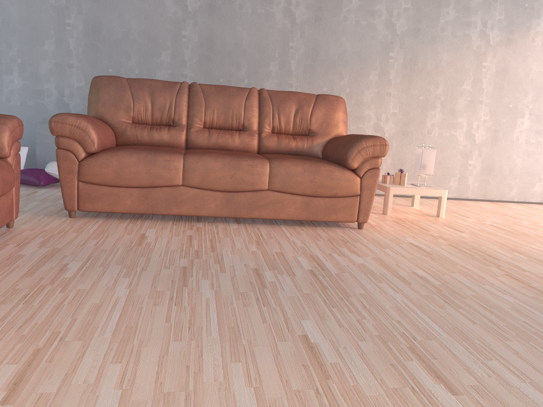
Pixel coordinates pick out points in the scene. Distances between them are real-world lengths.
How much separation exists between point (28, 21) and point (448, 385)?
15.0ft

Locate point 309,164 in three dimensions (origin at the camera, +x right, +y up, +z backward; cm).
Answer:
(25, 26, -315)

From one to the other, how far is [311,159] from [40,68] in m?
2.82

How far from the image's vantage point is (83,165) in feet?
9.51

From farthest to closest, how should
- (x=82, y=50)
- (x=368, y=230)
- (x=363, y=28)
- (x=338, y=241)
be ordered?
(x=363, y=28) > (x=82, y=50) > (x=368, y=230) > (x=338, y=241)

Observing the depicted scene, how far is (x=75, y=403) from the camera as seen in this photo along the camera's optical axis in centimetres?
111

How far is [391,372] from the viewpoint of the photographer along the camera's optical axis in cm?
136

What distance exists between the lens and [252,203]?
312 cm

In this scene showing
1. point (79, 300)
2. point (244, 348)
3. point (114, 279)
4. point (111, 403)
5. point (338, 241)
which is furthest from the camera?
point (338, 241)

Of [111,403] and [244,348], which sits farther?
[244,348]

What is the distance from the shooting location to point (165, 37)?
14.7 ft

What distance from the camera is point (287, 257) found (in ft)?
8.08

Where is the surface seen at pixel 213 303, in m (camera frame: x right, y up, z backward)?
(-0.22, -0.38, -1.77)

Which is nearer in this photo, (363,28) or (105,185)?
(105,185)

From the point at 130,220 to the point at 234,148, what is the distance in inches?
39.2

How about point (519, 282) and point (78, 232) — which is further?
point (78, 232)

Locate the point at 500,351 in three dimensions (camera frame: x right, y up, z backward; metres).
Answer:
(0.75, -0.49, -1.55)

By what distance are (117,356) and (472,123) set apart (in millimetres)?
4784

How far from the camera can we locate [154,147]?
3.36 metres

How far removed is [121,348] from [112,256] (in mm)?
949

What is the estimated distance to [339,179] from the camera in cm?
315

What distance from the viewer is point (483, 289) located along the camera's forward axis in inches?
85.9

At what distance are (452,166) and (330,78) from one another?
1.68 meters
